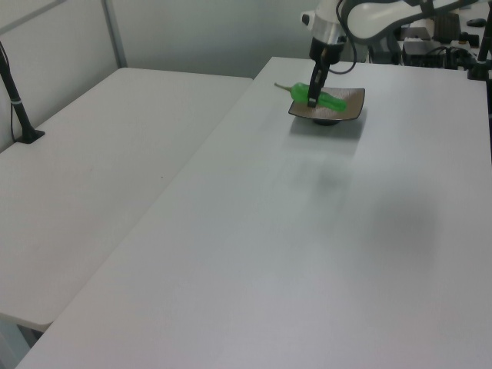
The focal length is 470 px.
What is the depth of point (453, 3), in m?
0.83
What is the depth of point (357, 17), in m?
0.90
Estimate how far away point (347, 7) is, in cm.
90.9
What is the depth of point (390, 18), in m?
0.88
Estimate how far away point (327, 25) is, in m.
1.02
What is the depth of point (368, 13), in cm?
88.4
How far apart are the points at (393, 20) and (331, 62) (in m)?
0.22
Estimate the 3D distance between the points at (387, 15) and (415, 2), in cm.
5.3
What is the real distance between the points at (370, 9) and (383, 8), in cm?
2.2
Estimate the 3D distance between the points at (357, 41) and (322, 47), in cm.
14.4
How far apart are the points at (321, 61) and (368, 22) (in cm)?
20.5
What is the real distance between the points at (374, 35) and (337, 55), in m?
0.18
